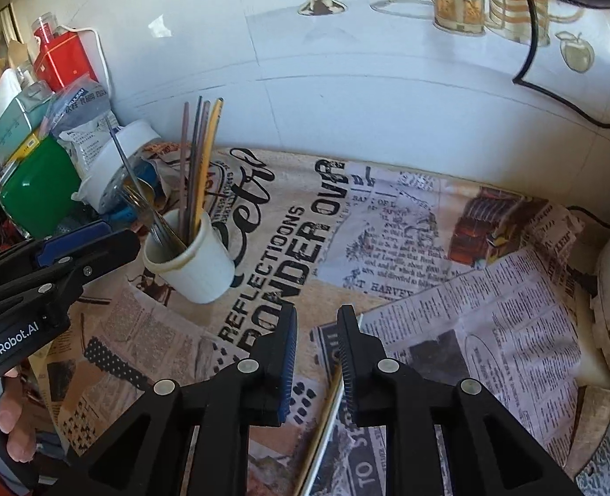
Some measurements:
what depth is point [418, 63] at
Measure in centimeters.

Its depth is about 22.0 cm.

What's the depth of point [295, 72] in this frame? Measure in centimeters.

Approximately 28.7 cm.

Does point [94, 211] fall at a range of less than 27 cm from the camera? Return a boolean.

False

